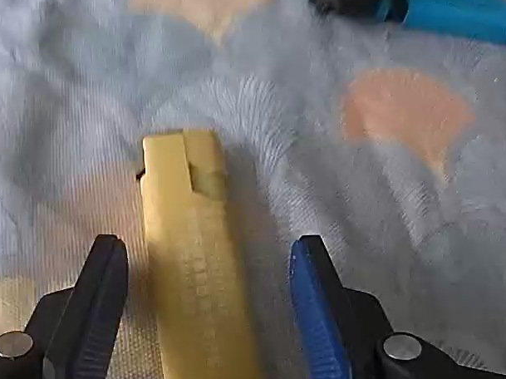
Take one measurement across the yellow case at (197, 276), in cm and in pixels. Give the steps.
True size ≈ 2.2 cm
Edges: (150, 283), (241, 270)
Size in pixels = √((241 − 150)² + (283 − 270)²) = 92 px
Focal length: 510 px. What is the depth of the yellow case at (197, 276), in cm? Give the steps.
Depth = focal length × true size / size in pixels = 510 × 2.2 / 92 = 12.2 cm
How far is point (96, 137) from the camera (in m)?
0.151
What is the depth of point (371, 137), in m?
0.163
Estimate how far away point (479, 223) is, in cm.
14.6
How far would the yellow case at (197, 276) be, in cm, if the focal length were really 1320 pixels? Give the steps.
Depth = focal length × true size / size in pixels = 1320 × 2.2 / 92 = 31.6 cm
